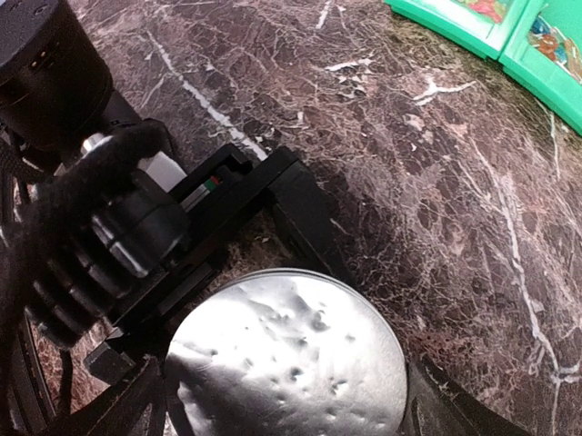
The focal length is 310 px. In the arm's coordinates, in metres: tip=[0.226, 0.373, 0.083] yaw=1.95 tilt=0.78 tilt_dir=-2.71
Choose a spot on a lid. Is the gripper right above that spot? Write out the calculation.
Lid: pixel (287, 353)
Spot straight below the gripper: (283, 376)
Gap right in the image ≈ 0.002 m
Gap up in the image ≈ 0.009 m
Image right, in the arm's axes = (cos(yaw), sin(yaw)) = (cos(1.95), sin(1.95)) = (-0.370, 0.929)
Image up, in the arm's axes = (-sin(yaw), cos(yaw)) = (-0.929, -0.370)
Move = gap right × image right + gap up × image up = 0.002 × (-0.370, 0.929) + 0.009 × (-0.929, -0.370) = (-0.009, -0.001) m
Goal = tip + move = (0.226, 0.373) + (-0.009, -0.001) = (0.217, 0.372) m
Distance to move = √((-0.009)² + (-0.001)²) = 0.009 m
Lined up (within 0.02 m)? 0.009 < 0.02, so yes
